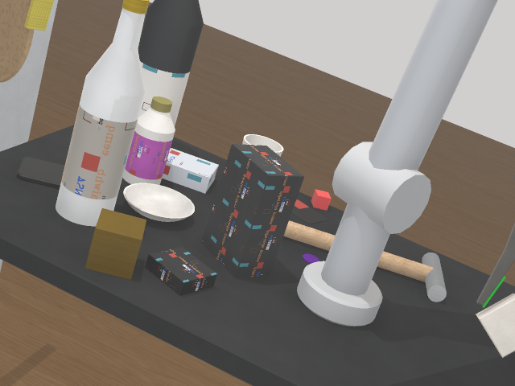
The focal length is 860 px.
If I drew a straight line from the block at <116, 244> to the cube at <321, 199>, how long would it be? Answer in feet. 1.6
Tell me the distance from the viewpoint to the box at <189, 170>. Answer in feet. 4.4
Tell me the distance from the viewpoint to the block at <116, 244>. Answer in feet. 3.3
Camera-to-bowl at <158, 202> range? Answer in feet. 4.1
